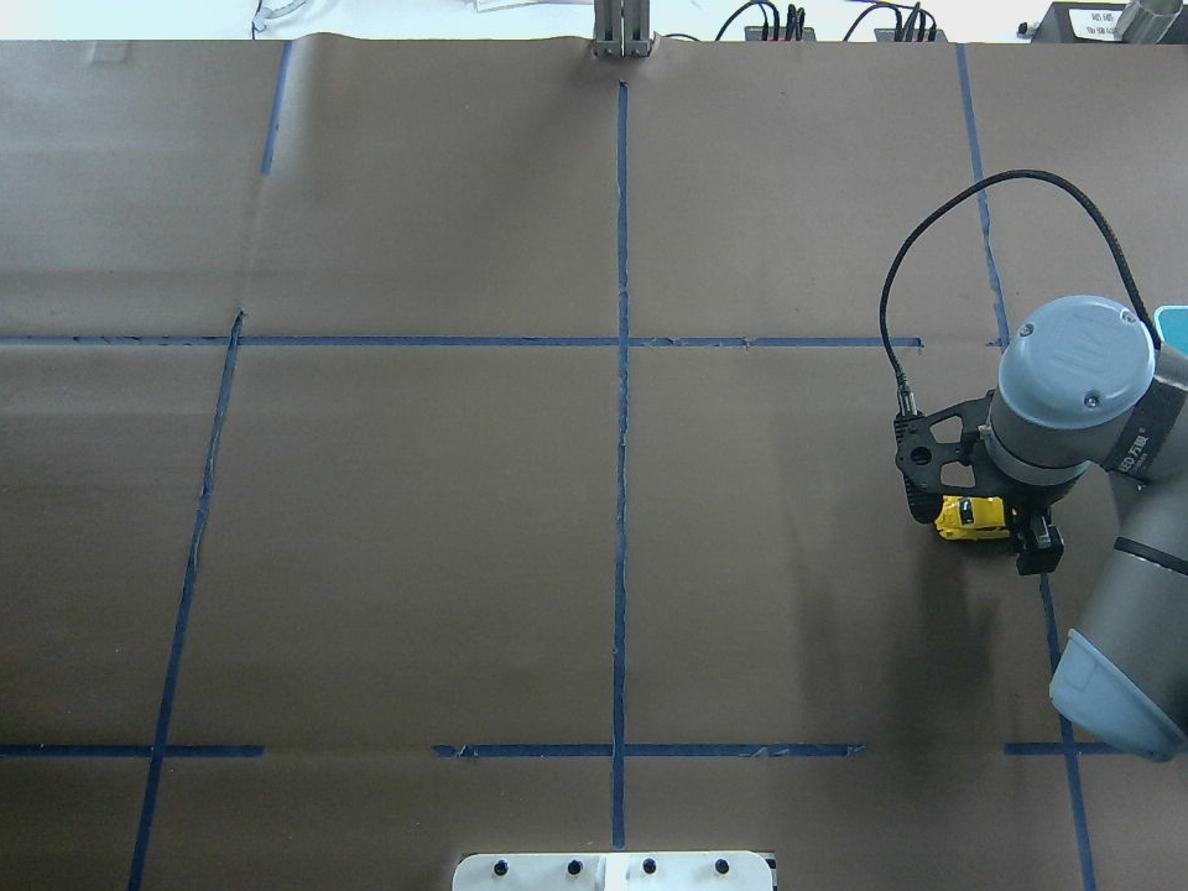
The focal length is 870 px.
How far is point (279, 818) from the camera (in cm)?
73.3
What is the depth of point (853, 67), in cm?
102.8
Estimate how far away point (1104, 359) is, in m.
0.480
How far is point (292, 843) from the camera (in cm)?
72.8
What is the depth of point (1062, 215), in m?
0.953
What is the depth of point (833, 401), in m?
0.877
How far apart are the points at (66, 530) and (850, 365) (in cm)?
78.1
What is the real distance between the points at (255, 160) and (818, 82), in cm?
65.5
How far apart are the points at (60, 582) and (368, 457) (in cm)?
29.6
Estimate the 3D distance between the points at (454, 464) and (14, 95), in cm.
70.9
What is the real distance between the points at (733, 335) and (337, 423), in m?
0.411
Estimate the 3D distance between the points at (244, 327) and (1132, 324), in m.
0.803
